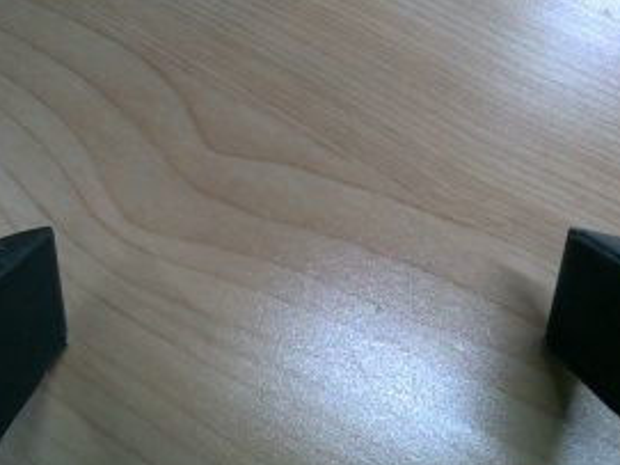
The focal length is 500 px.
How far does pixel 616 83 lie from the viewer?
134 millimetres

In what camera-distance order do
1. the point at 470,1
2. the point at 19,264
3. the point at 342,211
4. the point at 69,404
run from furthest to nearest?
the point at 470,1 > the point at 342,211 > the point at 69,404 > the point at 19,264

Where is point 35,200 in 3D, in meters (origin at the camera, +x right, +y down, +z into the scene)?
(-0.062, -0.007, 0.107)

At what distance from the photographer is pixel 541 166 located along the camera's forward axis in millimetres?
122

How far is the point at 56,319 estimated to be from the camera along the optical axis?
0.084 meters

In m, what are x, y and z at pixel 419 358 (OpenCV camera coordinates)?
(0.021, 0.025, 0.102)

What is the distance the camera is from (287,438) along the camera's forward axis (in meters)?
0.093

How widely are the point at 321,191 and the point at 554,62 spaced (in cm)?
7.3

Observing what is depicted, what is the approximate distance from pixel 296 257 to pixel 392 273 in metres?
0.021

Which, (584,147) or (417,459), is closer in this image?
(417,459)

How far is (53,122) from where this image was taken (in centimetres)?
11.5

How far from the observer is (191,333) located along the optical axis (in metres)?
0.099

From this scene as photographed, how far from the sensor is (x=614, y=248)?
7.9 centimetres

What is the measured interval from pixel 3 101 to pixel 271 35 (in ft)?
0.232

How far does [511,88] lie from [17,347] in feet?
0.407

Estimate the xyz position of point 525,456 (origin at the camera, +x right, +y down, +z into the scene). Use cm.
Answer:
(3.9, 4.1, 9.7)

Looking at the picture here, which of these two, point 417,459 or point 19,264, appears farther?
point 417,459

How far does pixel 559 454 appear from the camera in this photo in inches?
3.83

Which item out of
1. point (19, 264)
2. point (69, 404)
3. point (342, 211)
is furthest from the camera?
point (342, 211)

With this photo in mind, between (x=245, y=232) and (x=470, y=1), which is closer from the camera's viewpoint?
(x=245, y=232)

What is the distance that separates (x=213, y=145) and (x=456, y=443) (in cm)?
8.0

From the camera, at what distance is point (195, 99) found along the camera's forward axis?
0.121 meters

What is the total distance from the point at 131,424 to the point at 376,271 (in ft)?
0.188
